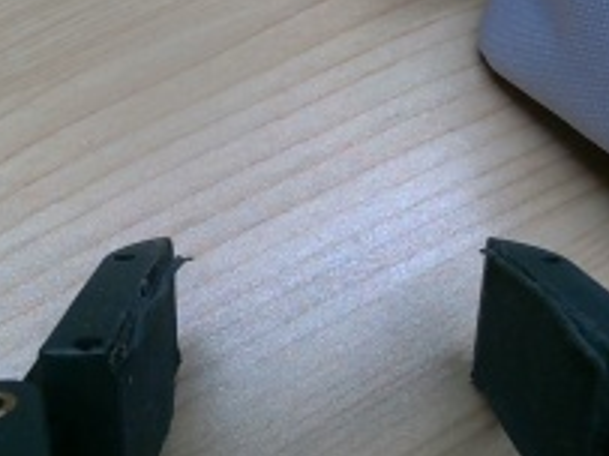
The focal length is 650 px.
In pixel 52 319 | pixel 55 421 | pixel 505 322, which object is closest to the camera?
pixel 55 421

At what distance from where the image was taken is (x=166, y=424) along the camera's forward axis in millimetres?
98

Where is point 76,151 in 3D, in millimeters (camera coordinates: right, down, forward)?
(-47, -16, 132)

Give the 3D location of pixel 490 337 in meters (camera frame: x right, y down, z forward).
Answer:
(0.026, 0.015, 0.092)

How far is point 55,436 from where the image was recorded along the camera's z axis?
0.067 metres

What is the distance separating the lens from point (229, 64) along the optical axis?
147mm

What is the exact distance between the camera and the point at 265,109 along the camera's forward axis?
140 millimetres

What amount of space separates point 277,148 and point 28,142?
52mm

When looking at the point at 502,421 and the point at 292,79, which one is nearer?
the point at 502,421

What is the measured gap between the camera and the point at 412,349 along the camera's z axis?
0.112m

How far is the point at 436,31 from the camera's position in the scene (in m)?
0.156

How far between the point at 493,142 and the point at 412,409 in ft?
0.200

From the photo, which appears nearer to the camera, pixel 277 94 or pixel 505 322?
pixel 505 322

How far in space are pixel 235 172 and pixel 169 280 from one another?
0.047m

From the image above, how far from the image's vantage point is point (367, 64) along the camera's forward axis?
0.149m

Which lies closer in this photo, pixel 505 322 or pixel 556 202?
pixel 505 322

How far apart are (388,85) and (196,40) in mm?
45

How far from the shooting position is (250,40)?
15.2 centimetres

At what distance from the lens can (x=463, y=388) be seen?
4.29 inches

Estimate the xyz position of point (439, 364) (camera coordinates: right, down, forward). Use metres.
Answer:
(0.023, 0.023, 0.111)

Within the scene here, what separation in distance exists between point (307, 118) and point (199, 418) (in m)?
0.067

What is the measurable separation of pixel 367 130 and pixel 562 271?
0.209 feet

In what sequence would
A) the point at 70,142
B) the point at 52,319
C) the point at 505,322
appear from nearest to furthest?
the point at 505,322, the point at 52,319, the point at 70,142
